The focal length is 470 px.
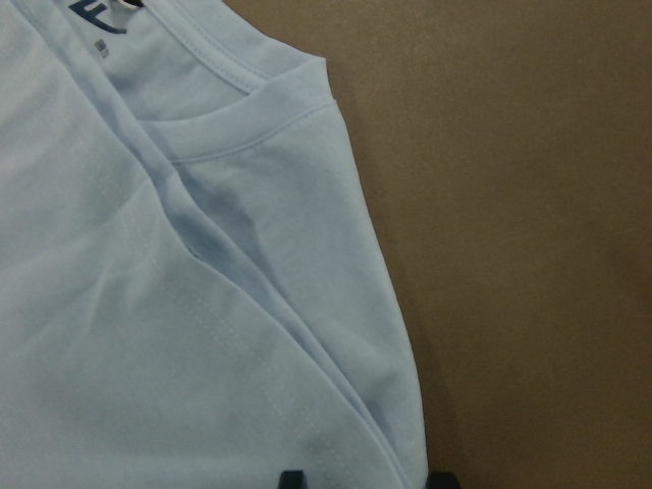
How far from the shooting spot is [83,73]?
200 millimetres

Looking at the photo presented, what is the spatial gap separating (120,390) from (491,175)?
0.153 metres

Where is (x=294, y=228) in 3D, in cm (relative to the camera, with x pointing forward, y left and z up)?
(17.1, 1.2, 0.5)

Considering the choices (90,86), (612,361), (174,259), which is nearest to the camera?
(612,361)

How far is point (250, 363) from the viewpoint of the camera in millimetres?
162

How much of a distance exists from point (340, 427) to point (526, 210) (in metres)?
0.095

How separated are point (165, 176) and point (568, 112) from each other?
14.9 cm

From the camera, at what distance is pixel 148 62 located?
195 millimetres

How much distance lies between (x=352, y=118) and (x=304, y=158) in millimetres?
24

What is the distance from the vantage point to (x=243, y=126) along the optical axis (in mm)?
181

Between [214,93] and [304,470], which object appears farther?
[214,93]

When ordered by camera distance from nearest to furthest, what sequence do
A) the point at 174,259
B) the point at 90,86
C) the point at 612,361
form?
the point at 612,361
the point at 174,259
the point at 90,86

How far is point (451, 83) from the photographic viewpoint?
0.565 ft

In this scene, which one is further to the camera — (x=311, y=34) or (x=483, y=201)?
(x=311, y=34)

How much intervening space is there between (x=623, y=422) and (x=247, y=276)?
0.426ft

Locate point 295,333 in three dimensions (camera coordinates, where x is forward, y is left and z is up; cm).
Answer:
(16.1, 1.1, -3.1)

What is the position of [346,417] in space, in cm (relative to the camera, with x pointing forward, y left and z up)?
(15.0, -0.6, -5.6)

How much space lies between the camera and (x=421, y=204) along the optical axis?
0.544 ft

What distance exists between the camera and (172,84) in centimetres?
19.1

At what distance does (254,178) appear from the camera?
0.177 metres

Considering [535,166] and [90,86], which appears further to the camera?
[90,86]

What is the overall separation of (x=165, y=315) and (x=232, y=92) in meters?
0.089

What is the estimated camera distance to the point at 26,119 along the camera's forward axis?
0.200 m
